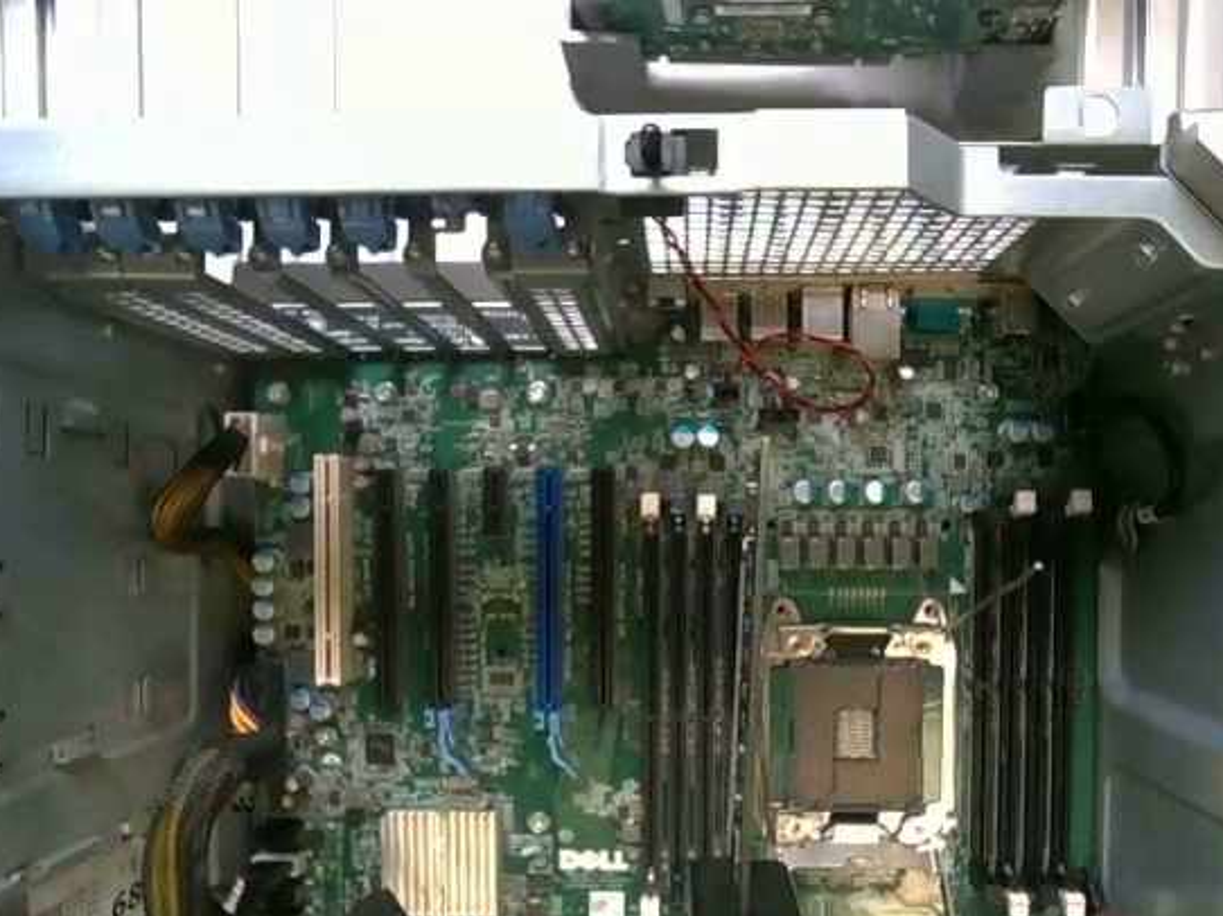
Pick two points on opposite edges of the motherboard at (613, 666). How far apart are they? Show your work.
Physical size: about 30.7 cm
Edges: (287, 693), (1092, 628)
Apparent size = sqrt((1092 - 287)^2 + (693 - 628)^2) = 808 px
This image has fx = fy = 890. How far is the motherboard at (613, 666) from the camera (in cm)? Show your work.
Depth = focal length * physical size / apparent size = 890 * 30.7 / 808 = 33.8 cm
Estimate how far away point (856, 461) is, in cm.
33.9
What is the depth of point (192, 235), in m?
0.220
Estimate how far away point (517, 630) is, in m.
0.343
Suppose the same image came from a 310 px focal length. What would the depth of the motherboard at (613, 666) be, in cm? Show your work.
Depth = focal length * physical size / apparent size = 310 * 30.7 / 808 = 11.8 cm
